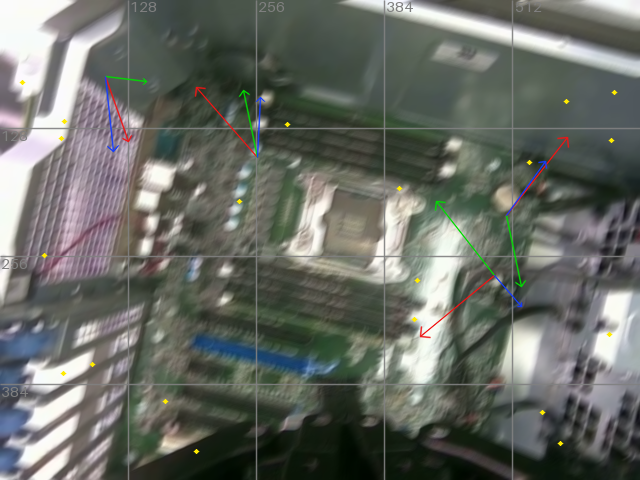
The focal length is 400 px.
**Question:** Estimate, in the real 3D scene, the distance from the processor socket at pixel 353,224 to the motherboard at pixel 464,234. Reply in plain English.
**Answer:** The Euclidean distance from the processor socket at pixel 353,224 to the motherboard at pixel 464,234 measures 0.091 m.

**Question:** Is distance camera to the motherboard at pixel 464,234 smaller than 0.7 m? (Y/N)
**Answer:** Y

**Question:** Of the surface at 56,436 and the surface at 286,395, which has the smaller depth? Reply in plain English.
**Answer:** The surface at 56,436 and the surface at 286,395 differ in depth, and the closer of them is the surface at 56,436.

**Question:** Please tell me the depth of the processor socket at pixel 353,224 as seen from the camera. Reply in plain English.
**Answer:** The processor socket at pixel 353,224 sits 0.318 m from the camera.

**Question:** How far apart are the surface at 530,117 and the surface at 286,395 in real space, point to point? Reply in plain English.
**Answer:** As the crow flies, the surface at 530,117 to the surface at 286,395 is 0.274 m.

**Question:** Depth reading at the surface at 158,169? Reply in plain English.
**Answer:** The surface at 158,169 appears at a camera distance of 0.290 m.

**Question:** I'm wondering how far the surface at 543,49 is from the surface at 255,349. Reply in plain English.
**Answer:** Straight-line distance, the surface at 255,349 to the surface at 543,49: 0.271 m.

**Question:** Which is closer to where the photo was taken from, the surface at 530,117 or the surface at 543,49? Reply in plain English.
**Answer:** Between the surface at 530,117 and the surface at 543,49, the lens is nearest to the surface at 543,49.

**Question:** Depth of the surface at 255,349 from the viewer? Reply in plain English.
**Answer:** The distance between the lens and the surface at 255,349 is 0.319 m.

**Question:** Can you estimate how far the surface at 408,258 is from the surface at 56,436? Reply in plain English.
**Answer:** The segment joining the surface at 56,436 and the surface at 408,258 has a length of 0.265 m.

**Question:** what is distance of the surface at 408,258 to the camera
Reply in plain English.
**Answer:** The surface at 408,258 has a depth from the camera of 0.320 m.

